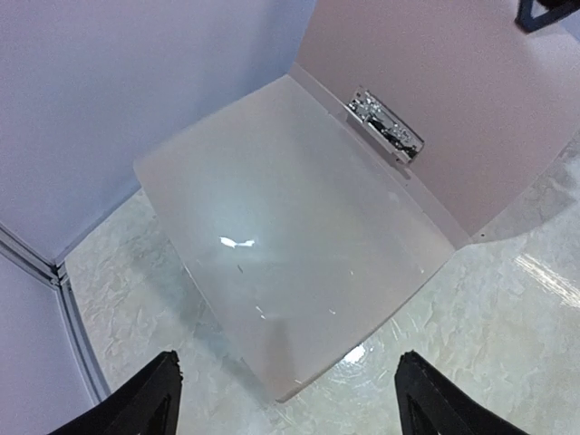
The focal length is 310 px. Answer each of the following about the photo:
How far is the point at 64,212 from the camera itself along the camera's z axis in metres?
0.422

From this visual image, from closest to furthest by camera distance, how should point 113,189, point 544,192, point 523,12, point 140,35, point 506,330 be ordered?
point 523,12 < point 506,330 < point 544,192 < point 140,35 < point 113,189

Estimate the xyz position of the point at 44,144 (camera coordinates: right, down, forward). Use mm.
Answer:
(-360, -101, 352)

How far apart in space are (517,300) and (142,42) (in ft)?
1.912

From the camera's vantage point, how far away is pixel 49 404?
0.225 meters

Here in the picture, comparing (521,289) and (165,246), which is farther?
(165,246)

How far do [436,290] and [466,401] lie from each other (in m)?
0.241

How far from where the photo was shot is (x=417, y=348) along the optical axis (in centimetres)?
24.7

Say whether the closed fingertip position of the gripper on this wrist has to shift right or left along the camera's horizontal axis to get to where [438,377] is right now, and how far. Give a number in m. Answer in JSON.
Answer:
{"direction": "right", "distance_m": 0.043}

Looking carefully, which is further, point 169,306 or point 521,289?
point 169,306

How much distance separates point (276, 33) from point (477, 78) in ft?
1.403

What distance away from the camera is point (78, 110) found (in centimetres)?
36.7

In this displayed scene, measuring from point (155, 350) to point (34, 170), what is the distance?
325 mm

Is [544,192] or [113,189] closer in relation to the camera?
[544,192]

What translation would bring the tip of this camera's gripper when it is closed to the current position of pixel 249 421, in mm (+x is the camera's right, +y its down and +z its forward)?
(-36, 142, 148)

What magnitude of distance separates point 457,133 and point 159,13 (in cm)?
43.5

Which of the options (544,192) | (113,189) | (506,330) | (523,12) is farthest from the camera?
(113,189)

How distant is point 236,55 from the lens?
0.501 meters

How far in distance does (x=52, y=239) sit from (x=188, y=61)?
0.382m

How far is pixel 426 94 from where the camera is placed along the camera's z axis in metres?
0.258

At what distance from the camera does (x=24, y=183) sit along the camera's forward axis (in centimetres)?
35.2

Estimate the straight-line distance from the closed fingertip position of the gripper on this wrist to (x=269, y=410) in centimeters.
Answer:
20.0

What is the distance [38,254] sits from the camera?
1.358 feet

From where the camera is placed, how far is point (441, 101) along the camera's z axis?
0.250 metres

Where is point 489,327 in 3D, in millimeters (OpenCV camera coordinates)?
(193, 110, 237)

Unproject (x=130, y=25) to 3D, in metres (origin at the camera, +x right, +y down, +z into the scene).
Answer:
(-0.230, -0.273, 0.354)

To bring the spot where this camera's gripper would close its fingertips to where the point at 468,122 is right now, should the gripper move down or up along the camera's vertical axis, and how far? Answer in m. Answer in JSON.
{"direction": "up", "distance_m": 0.133}
